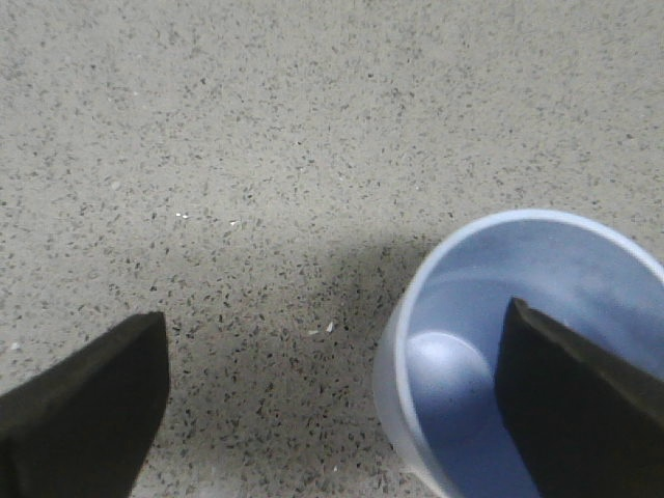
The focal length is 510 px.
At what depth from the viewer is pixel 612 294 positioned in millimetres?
145

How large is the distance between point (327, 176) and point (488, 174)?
0.267 ft

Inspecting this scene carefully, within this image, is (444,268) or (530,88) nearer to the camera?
(444,268)

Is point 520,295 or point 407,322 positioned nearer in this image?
point 407,322

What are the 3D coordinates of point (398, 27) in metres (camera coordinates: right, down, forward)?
(0.037, -0.112, 0.288)

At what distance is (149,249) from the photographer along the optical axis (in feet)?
0.75

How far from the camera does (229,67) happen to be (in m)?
0.27

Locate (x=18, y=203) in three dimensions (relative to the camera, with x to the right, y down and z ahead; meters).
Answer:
(-0.142, -0.010, 0.232)

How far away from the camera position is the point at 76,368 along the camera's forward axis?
0.08 metres

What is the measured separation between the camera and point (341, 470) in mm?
203

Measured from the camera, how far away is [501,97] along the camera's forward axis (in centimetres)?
27.6

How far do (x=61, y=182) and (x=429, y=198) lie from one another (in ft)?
0.57

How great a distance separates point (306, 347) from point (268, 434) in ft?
0.12

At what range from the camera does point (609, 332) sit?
0.15 meters

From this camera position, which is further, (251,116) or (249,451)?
(251,116)

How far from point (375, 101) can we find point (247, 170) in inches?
3.05

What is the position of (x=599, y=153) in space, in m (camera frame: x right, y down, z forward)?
(0.139, -0.038, 0.267)

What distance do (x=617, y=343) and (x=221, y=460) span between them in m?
0.15

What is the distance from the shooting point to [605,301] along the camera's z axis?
0.15 meters

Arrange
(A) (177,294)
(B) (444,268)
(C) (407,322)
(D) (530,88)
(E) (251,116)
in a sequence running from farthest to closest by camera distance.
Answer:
(D) (530,88) → (E) (251,116) → (A) (177,294) → (B) (444,268) → (C) (407,322)

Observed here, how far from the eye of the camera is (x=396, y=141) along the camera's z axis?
0.26 metres

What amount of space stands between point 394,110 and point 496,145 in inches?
2.19

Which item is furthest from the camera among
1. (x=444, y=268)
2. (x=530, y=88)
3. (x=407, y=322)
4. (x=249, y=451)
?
(x=530, y=88)
